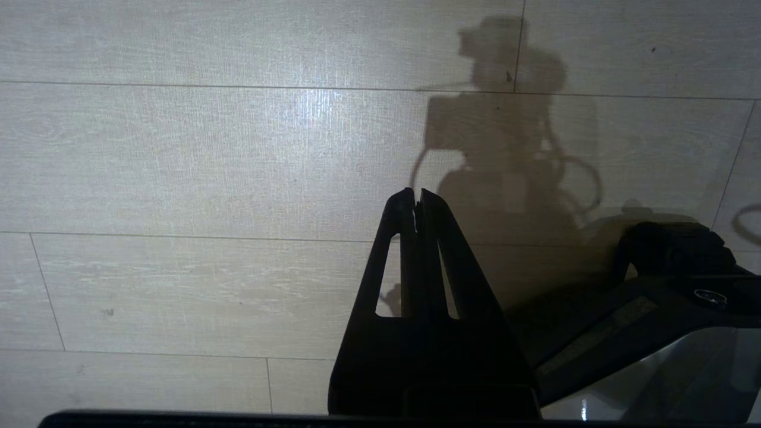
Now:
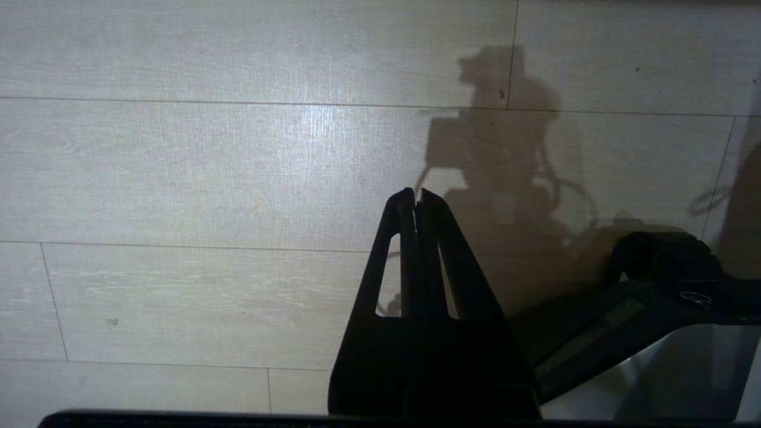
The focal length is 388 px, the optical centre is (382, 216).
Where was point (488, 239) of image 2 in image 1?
[491, 228]
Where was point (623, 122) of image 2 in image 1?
[636, 107]
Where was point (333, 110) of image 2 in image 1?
[330, 94]
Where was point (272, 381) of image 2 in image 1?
[271, 370]
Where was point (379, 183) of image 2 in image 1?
[379, 171]
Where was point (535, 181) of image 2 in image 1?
[541, 168]
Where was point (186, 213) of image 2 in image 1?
[179, 202]
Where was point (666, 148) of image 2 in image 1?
[680, 134]
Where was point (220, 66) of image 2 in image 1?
[210, 47]
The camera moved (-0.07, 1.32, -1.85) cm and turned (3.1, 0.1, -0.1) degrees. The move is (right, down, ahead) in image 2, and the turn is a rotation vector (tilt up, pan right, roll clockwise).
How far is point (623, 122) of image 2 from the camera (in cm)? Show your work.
Same point in image 1: (636, 107)
Lens distortion: small
Corrected for the turn = (636, 107) rotated by (-3.1, -0.1, 0.1) degrees = (632, 130)
Shift in x = 632 - 623 = 9 px, too small to triangulate
Estimated depth ~ 48.8 cm
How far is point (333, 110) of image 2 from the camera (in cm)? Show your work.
Same point in image 1: (330, 94)
Lens distortion: small
Corrected for the turn = (330, 94) rotated by (-3.1, -0.1, 0.1) degrees = (330, 117)
Shift in y = 117 - 110 = 7 px, too small to triangulate
Estimated depth ~ 48.9 cm
